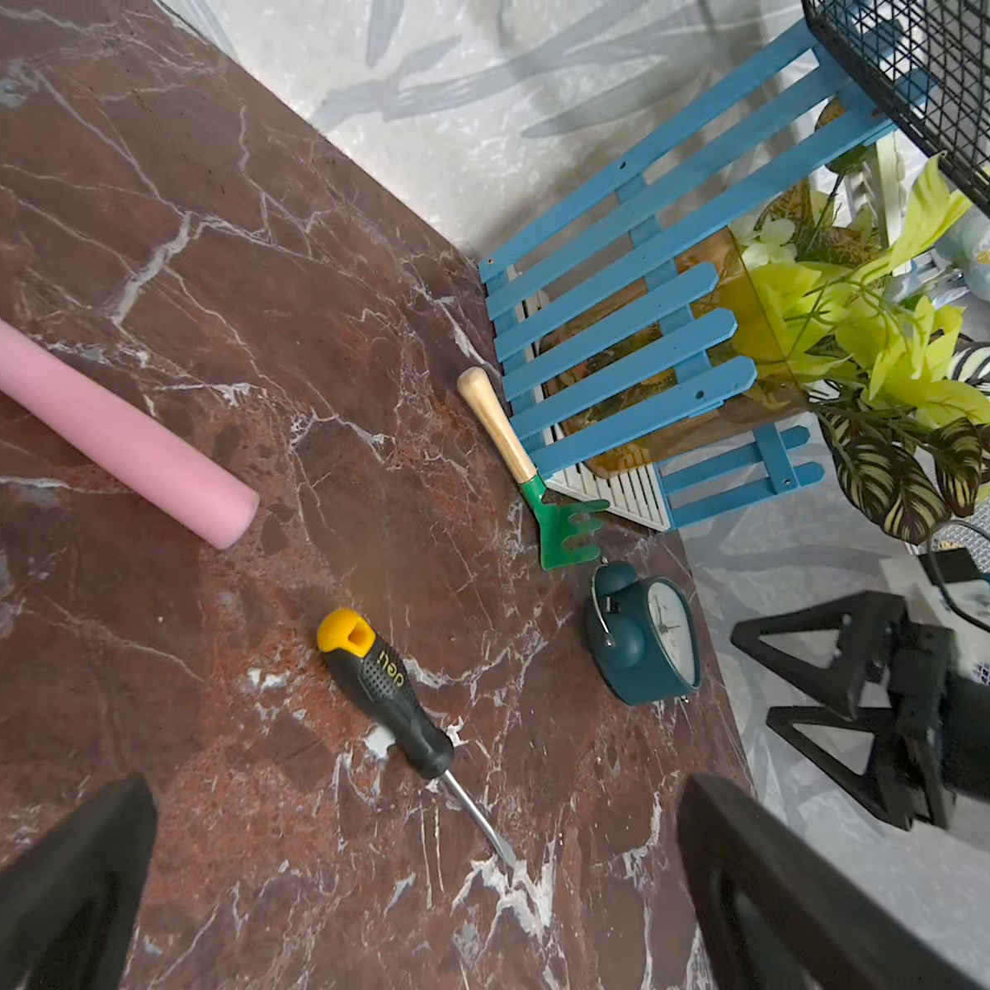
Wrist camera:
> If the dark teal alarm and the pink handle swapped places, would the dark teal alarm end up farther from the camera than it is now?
no
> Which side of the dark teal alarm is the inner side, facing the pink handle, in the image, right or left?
left
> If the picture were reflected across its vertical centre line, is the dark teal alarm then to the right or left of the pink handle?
left
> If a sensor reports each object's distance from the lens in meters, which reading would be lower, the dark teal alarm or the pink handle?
the pink handle
